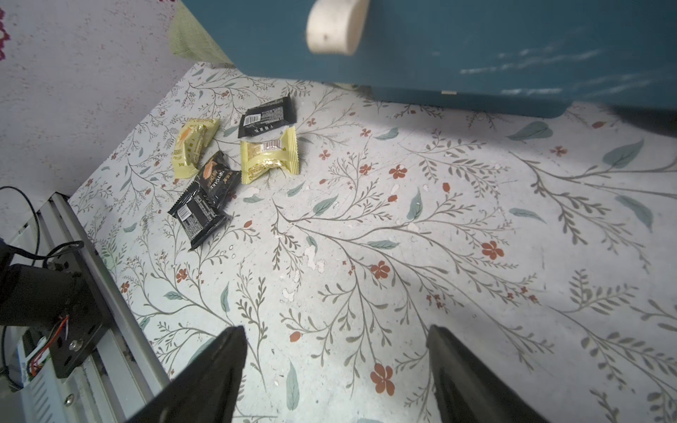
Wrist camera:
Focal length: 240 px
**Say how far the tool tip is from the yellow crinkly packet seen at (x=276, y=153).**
22.6 cm

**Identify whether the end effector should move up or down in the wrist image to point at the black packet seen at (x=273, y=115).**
up

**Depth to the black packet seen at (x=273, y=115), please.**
33.9 cm

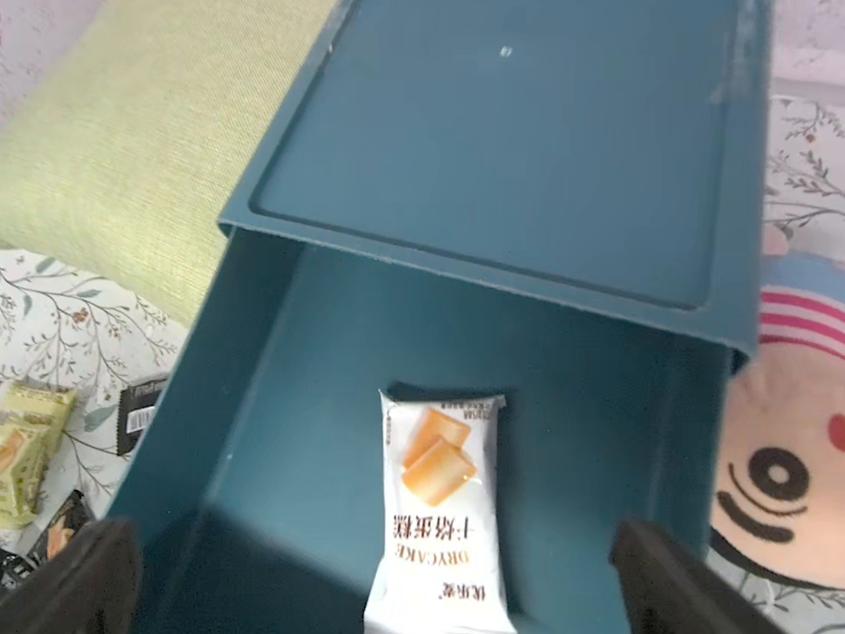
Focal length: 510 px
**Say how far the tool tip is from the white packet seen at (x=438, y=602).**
10.9 cm

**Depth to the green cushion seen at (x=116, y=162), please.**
38.7 cm

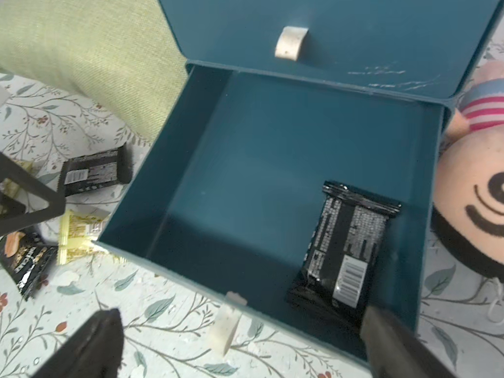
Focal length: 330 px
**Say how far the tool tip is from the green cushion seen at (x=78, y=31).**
36.5 cm

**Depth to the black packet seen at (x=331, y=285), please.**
21.0 cm

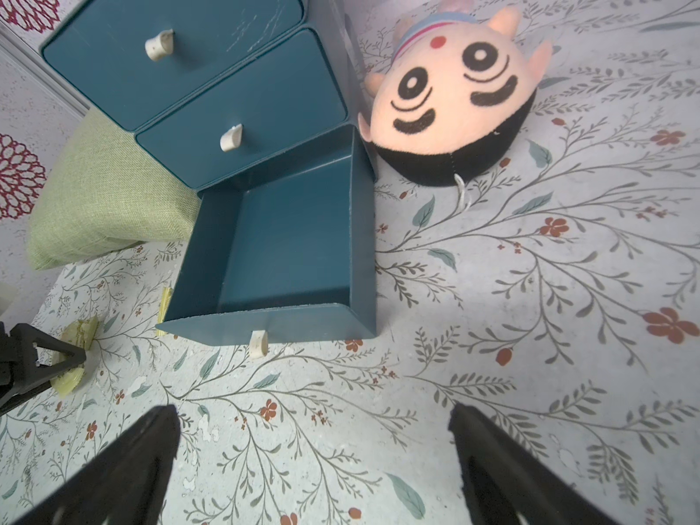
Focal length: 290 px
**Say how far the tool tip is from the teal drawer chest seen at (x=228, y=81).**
22.5 cm

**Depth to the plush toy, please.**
19.9 cm

